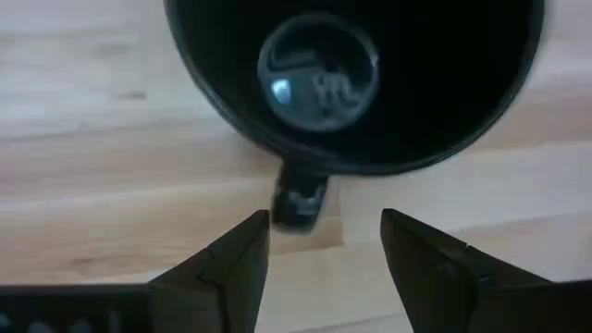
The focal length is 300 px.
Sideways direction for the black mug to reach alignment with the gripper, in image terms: left.
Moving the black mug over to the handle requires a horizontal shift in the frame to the left.
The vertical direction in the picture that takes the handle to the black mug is up.
